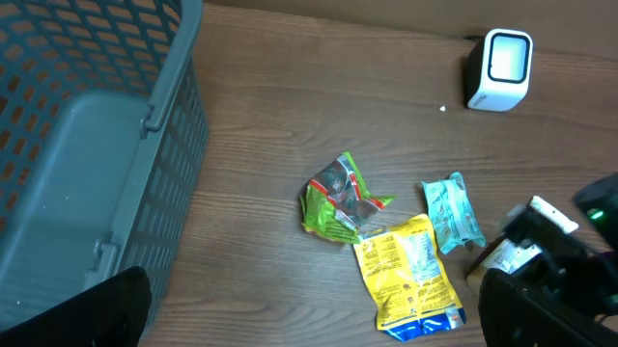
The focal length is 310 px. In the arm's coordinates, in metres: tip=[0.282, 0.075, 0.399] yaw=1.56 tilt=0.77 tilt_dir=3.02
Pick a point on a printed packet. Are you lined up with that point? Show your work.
Printed packet: pixel (340, 205)
Where the gripper would land, going straight down: (281, 274)
Offset right in the picture: about 0.084 m
Offset up in the picture: about 0.101 m
Picture right, in the arm's axes = (cos(yaw), sin(yaw)) = (cos(1.56), sin(1.56)) = (0.011, 1.000)
Picture up, in the arm's axes = (-sin(yaw), cos(yaw)) = (-1.000, 0.011)
Move = offset right * picture right + offset up * picture up = 0.084 * (0.011, 1.000) + 0.101 * (-1.000, 0.011) = (-0.100, 0.085) m
Goal = tip + move = (0.282, 0.075) + (-0.100, 0.085) = (0.182, 0.160) m
Distance to move = sqrt((-0.100)^2 + 0.085^2) = 0.131 m
Lined up (within 0.02 m)? 0.131 >= 0.02, so no
